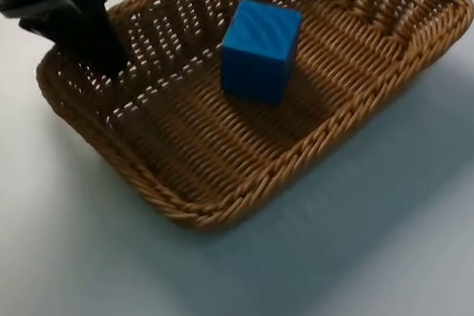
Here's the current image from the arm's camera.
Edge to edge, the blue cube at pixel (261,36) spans 2.1 inches.
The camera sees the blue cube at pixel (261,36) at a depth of 18.1 inches.
